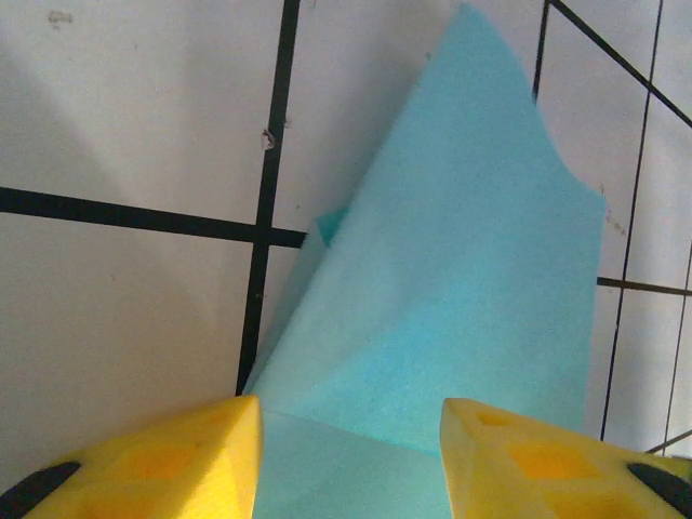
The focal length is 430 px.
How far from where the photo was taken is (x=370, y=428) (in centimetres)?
11.7

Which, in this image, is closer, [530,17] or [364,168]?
[364,168]

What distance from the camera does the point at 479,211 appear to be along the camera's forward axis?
0.446ft

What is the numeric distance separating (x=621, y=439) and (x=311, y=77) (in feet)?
0.821

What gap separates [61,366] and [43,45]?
0.054 m

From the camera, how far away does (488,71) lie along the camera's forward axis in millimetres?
137

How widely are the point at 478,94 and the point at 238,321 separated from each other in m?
0.102

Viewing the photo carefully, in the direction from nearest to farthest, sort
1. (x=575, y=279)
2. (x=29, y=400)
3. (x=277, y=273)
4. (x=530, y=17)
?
(x=29, y=400) < (x=277, y=273) < (x=530, y=17) < (x=575, y=279)

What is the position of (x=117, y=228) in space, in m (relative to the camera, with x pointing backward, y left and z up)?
(-0.079, 0.042, 0.006)

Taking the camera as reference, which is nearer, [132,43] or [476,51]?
[132,43]

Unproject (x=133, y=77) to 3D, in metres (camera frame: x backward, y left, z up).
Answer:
(-0.078, 0.039, 0.034)

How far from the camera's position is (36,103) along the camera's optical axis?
0.229 feet

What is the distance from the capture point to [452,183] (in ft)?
0.420

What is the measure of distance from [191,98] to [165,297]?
0.131ft

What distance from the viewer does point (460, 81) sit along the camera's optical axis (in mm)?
129

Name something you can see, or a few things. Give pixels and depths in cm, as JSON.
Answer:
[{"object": "sheet", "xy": [466, 293], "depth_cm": 13.5}]

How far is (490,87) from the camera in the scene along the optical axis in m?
0.138

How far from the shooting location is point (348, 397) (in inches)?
4.38
